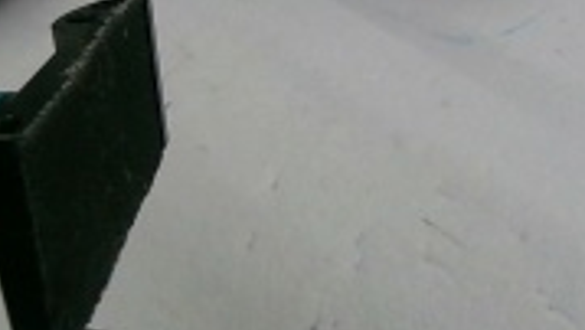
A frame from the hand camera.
[INFO] depth reading for pixel (x=416, y=129): 21.3 cm
[INFO] pixel (x=514, y=207) distance to camera: 19.8 cm
[INFO] direct distance pixel (x=550, y=60)–pixel (x=168, y=158): 12.8 cm
[INFO] pixel (x=31, y=266) z-depth: 7.9 cm
[INFO] larger camera distance pixel (x=168, y=158) or pixel (x=178, y=11): Pixel (x=178, y=11)
[INFO] depth reading for pixel (x=550, y=60): 22.9 cm
[INFO] camera depth of pixel (x=292, y=21): 23.7 cm
[INFO] line length pixel (x=514, y=207) to pixel (x=31, y=266): 14.9 cm
